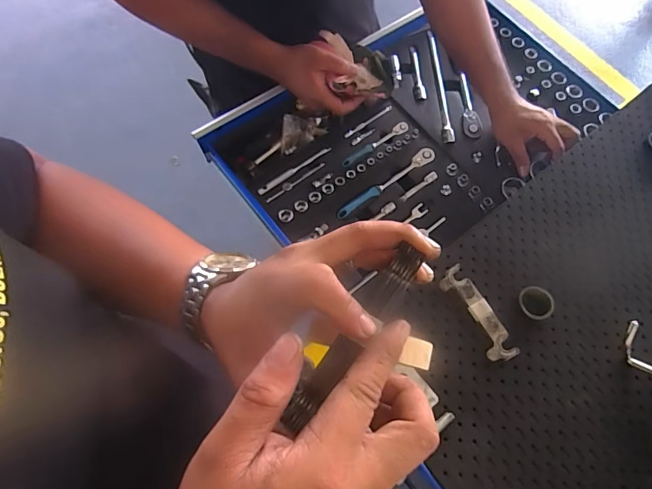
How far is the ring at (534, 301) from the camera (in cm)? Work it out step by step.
Opposite edges: (518, 303), (554, 303)
True size parallel to the image plane ≈ 4.3 cm
Size in the image = 554 - 518 = 36 px
Focal length ≈ 430 px
Distance = focal length × true size / size in the image = 430 × 4.3 / 36 = 51.4 cm
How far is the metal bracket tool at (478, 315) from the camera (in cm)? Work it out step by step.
Opposite edges: (447, 269), (509, 360)
True size parallel to the image plane ≈ 12.9 cm
Size in the image = √((509 - 447)² + (360 - 269)²) = 110 px
Distance = focal length × true size / size in the image = 430 × 12.9 / 110 = 50.4 cm
